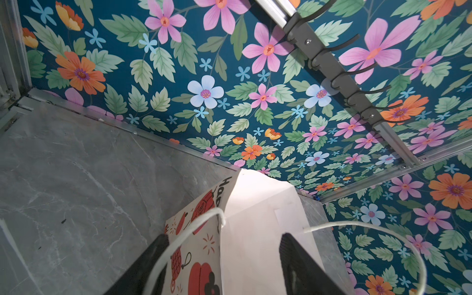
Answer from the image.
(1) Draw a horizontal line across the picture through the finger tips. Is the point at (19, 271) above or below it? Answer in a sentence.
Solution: The point at (19, 271) appears below the finger tips in the picture.
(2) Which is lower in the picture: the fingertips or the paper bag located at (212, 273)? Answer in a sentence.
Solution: The paper bag located at (212, 273) is lower in the picture.
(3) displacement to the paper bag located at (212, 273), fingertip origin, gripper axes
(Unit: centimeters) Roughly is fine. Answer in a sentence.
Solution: Shift 1 cm left, 10 cm down and 4 cm forward.
